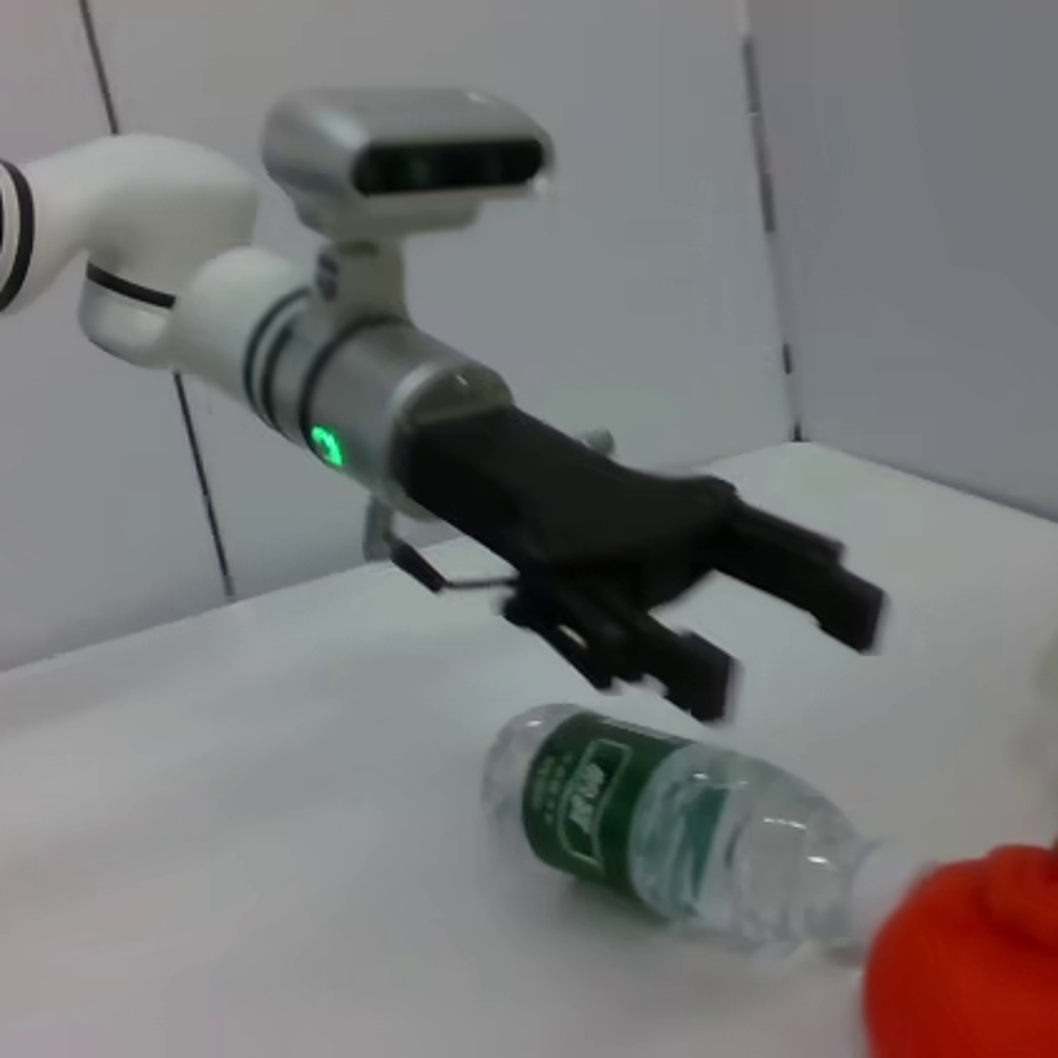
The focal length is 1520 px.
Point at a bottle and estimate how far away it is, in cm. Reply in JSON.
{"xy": [694, 818], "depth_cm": 49.3}
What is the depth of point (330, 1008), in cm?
52.4
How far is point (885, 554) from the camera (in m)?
0.837
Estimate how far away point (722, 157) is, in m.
1.015
